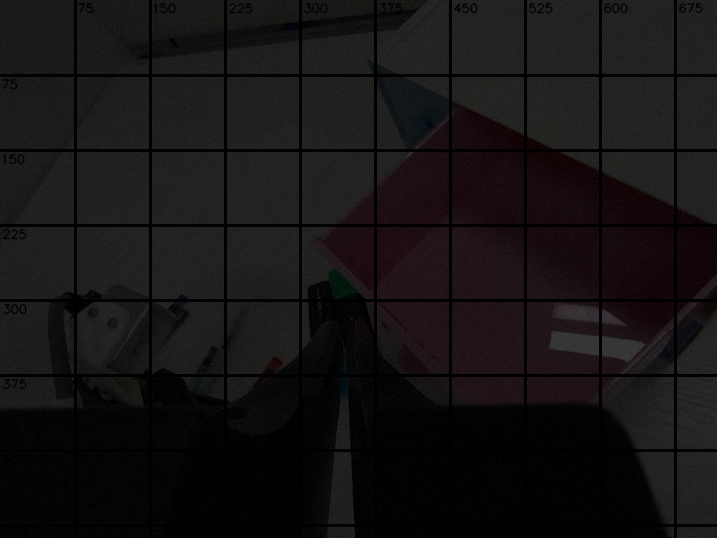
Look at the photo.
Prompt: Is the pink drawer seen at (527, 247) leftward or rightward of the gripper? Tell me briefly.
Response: I'm going with right.

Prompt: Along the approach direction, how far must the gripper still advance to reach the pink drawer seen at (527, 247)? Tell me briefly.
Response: Estimated 3.9 inches.

